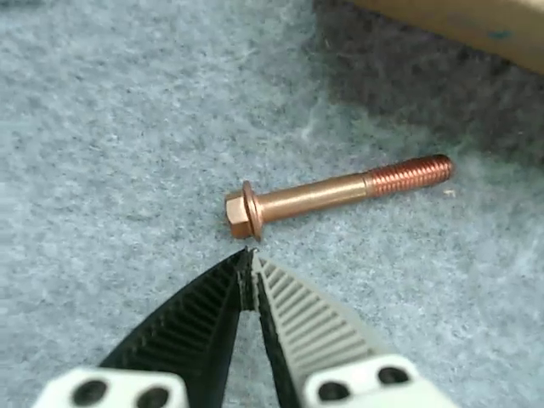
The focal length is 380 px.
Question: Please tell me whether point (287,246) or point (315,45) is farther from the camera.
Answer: Point (287,246)

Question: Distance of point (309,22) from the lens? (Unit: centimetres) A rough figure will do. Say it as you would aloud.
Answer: Twelve centimetres

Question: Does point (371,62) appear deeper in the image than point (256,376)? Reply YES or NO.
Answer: NO

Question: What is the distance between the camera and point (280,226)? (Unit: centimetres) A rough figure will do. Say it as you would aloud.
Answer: Fourteen centimetres

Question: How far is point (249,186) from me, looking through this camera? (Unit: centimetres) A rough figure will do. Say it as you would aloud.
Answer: Thirteen centimetres

